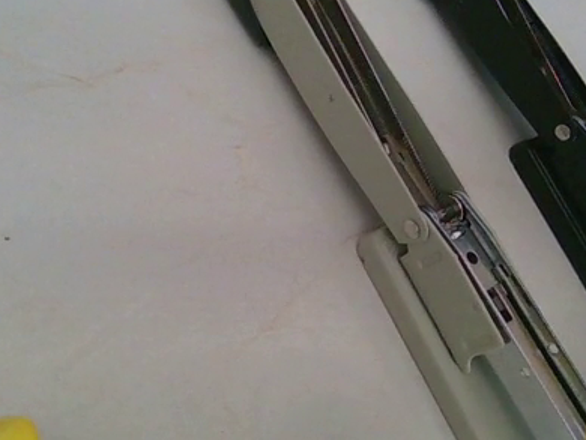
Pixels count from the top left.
Q1. From where this photo was taken, how far away is point (358, 155), in inches?
A1. Maybe 7.1 inches.

Q2. How far off is point (232, 137) from point (358, 155), in inches?
A2. Somewhere around 1.6 inches.

Q3. Farther one, point (18, 80) or point (251, 6)?
A3. The more distant is point (251, 6).

